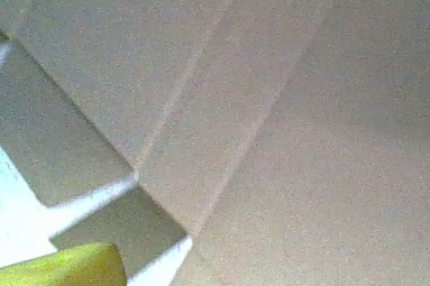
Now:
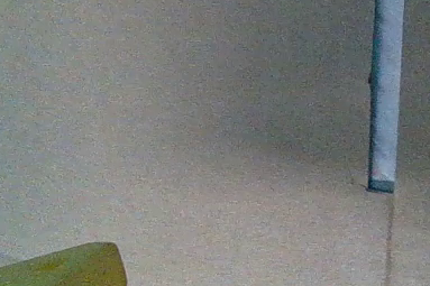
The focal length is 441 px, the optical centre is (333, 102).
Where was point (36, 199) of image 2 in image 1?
out of view
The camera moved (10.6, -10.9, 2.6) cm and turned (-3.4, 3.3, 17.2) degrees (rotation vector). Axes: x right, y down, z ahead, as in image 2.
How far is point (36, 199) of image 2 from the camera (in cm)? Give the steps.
Match in image 1: out of view, so can't triangulate
Estimated depth ≈ 16.1 cm
